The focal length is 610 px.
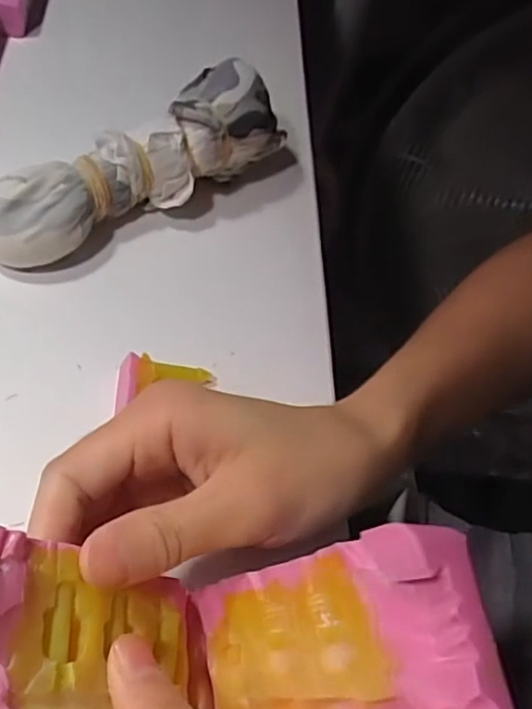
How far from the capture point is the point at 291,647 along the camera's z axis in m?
0.161

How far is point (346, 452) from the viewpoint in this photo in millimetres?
192

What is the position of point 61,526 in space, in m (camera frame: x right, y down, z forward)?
(-0.060, 0.051, 0.165)

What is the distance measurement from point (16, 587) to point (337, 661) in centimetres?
8.1

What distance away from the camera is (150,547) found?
15.9 cm

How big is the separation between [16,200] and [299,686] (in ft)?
0.738

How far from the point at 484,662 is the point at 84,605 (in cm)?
9.3

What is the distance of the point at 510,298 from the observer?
0.294 metres

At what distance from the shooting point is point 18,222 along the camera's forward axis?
263 mm

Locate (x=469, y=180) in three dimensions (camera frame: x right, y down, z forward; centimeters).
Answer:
(26.7, -23.2, 102.0)

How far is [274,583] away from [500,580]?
0.906ft

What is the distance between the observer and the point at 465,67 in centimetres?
87.8

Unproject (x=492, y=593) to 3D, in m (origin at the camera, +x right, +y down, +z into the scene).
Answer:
(0.131, 0.150, 0.395)

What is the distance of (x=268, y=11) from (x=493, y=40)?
37.6 centimetres

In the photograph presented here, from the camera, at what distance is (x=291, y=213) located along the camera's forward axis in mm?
343

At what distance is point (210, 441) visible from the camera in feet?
0.590

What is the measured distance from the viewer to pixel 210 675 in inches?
7.18
